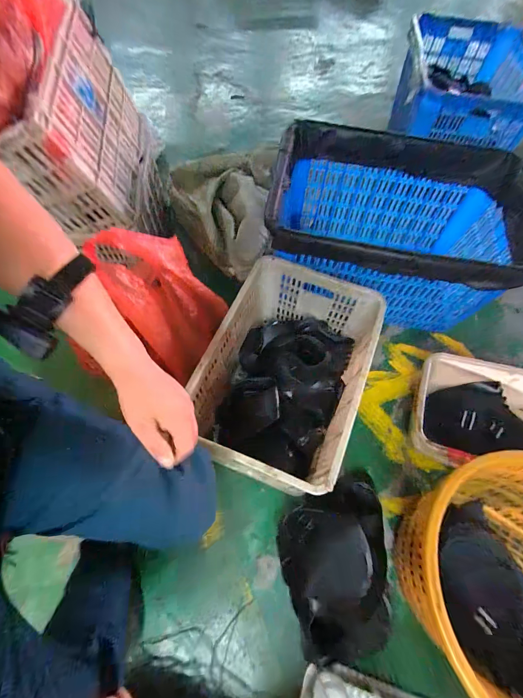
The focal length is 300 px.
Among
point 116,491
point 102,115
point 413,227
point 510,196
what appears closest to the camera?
point 116,491

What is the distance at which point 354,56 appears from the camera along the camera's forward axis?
2.139 metres

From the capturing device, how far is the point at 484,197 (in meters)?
1.040

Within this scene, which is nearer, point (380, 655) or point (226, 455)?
point (226, 455)

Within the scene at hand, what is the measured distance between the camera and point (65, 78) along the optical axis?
0.728 meters

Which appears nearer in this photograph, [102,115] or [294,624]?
[294,624]

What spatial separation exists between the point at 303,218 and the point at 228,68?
1526mm

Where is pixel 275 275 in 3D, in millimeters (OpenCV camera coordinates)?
(39, -209, 893)

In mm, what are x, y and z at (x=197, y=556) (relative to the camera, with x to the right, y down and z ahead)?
(-167, 536, 753)

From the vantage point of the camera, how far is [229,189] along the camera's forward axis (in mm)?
1162

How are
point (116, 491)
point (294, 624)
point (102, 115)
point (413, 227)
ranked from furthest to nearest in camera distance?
point (413, 227) > point (102, 115) > point (294, 624) > point (116, 491)

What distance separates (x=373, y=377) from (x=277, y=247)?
51.8 cm

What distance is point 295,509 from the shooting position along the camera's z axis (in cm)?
78.4

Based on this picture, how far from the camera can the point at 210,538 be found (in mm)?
759

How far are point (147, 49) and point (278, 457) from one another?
267.1 cm

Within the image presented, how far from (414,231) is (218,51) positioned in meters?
1.905

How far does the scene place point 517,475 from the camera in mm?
654

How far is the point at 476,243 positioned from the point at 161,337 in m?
1.142

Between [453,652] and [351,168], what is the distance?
1281mm

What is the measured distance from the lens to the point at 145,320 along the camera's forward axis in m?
0.610

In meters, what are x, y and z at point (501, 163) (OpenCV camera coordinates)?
(0.751, -0.576, 0.969)

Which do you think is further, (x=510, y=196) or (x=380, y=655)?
(x=510, y=196)

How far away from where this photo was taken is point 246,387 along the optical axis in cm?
86.4
